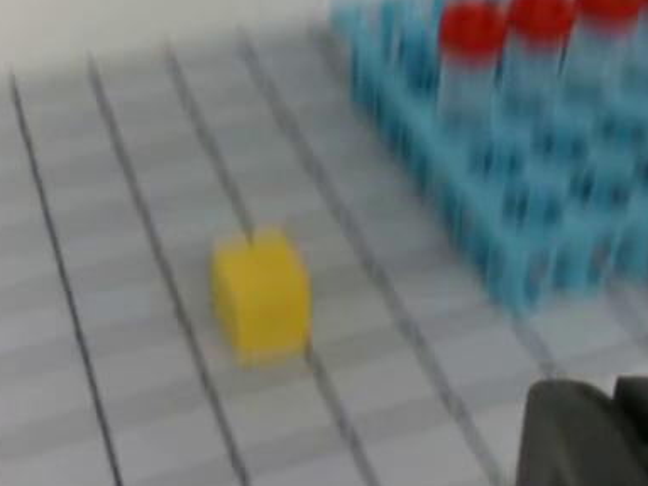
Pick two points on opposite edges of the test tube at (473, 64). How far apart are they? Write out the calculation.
Physical size ~ 2.8 cm
Edges: (440, 64), (496, 64)
Size in pixels = 496 - 440 = 56 px
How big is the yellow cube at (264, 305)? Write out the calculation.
Physical size ~ 5.8 cm
Edges: (248, 237), (277, 356)
Size in pixels = sqrt((277 - 248)**2 + (356 - 237)**2) = 122 px
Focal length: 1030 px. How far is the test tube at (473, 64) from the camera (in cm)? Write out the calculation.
Depth = focal length * physical size / size in pixels = 1030 * 2.8 / 56 = 51.5 cm
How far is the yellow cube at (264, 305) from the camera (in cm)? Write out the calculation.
Depth = focal length * physical size / size in pixels = 1030 * 5.8 / 122 = 49.0 cm
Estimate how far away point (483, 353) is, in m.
0.49
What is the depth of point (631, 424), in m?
0.10
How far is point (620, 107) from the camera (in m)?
0.54
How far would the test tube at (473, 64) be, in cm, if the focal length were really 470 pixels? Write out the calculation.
Depth = focal length * physical size / size in pixels = 470 * 2.8 / 56 = 23.5 cm
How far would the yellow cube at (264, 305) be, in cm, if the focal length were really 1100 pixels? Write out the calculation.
Depth = focal length * physical size / size in pixels = 1100 * 5.8 / 122 = 52.3 cm
